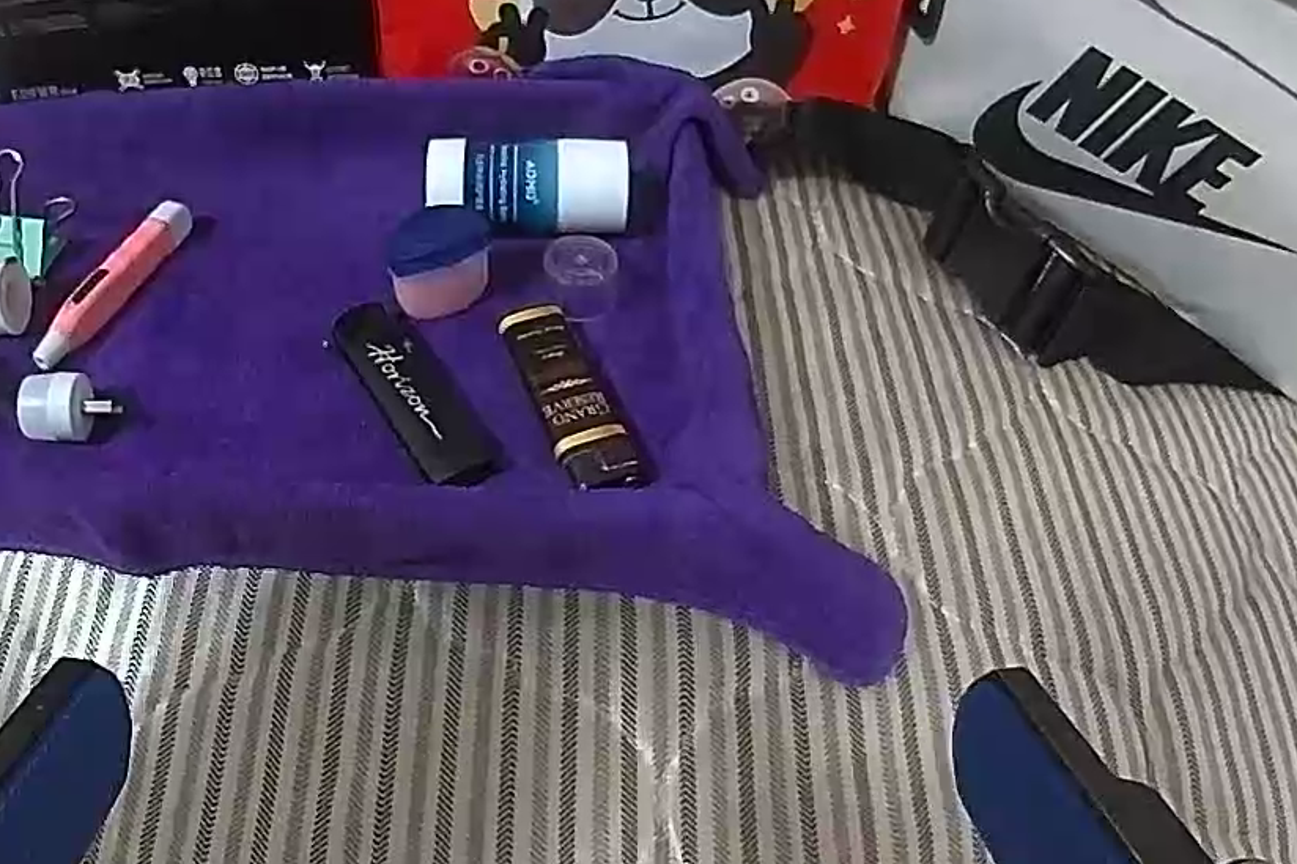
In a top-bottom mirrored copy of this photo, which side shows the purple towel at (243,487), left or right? left
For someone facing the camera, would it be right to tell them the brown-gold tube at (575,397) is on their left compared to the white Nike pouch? no
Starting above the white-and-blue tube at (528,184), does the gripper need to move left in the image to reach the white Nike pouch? no
